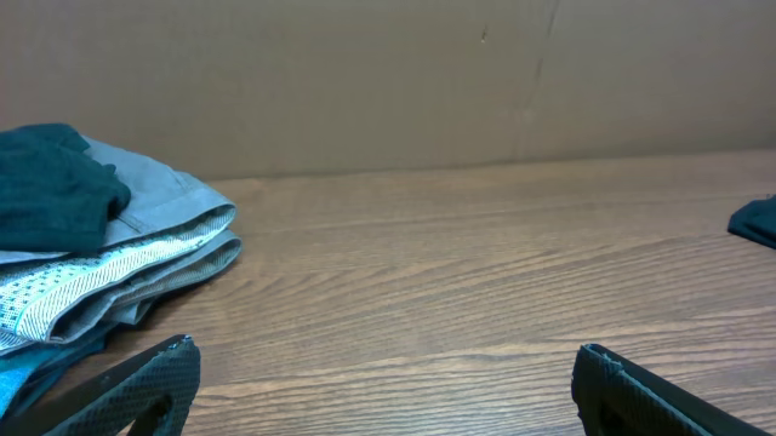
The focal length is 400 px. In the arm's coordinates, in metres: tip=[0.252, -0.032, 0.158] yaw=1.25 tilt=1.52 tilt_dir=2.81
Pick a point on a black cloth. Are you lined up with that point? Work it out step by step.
Black cloth: at (63, 193)
Where the gripper would land if it went straight down: below the image
Gap right in the image: about -0.255 m
Gap up in the image: about 0.213 m
Image right, in the arm's axes = (cos(yaw), sin(yaw)) = (cos(1.25), sin(1.25)) = (0.315, 0.949)
Image up, in the arm's axes = (-sin(yaw), cos(yaw)) = (-0.949, 0.315)
Move = gap right * image right + gap up * image up = -0.255 * (0.315, 0.949) + 0.213 * (-0.949, 0.315) = (-0.282, -0.175) m
Goal = tip + move = (0.252, -0.032) + (-0.282, -0.175) = (-0.030, -0.207) m
Distance to move = sqrt((-0.282)^2 + (-0.175)^2) = 0.332 m
Lined up (within 0.02 m)? 0.332 >= 0.02, so no
